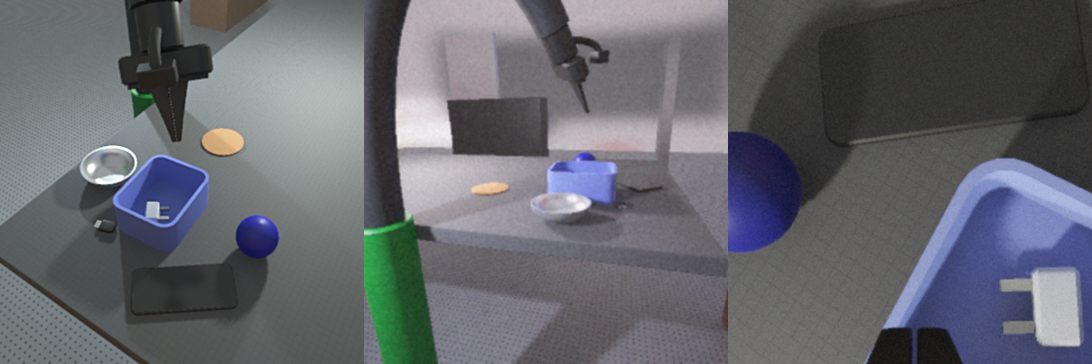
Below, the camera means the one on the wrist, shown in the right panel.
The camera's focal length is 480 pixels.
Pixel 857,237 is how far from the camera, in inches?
11.2 inches
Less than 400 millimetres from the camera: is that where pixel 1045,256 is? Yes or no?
Yes
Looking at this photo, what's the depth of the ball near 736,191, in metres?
0.233 metres
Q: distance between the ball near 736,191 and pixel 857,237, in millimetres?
78 millimetres
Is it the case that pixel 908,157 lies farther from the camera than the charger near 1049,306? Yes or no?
Yes
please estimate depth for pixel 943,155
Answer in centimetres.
28.2 centimetres
